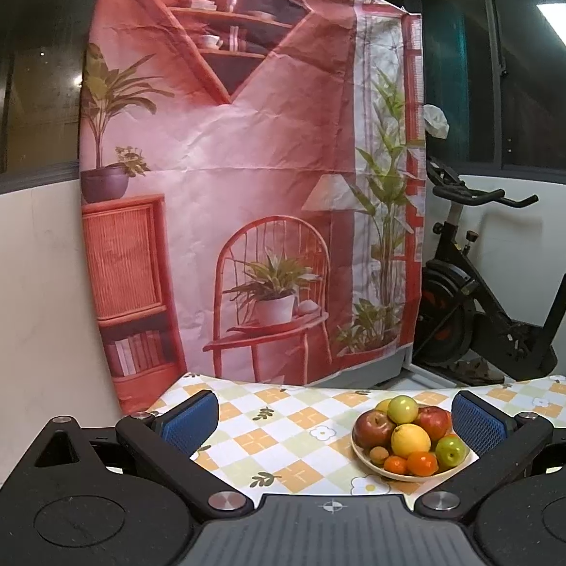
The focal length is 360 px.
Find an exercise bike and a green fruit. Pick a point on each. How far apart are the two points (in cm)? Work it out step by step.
Exercise bike: pixel (460, 318), depth: about 152.2 cm
Green fruit: pixel (401, 410), depth: about 51.9 cm
Difference in the image plane: about 46.9 cm
Depth difference = 152.2 - 51.9 = 100.3 cm
Total distance = sqrt(difference in the image plane^2 + depth difference^2) = sqrt(46.9^2 + 100.3^2) = 110.7 cm
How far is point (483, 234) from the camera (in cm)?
165.7
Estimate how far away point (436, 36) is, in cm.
169.7
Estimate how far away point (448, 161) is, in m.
1.832
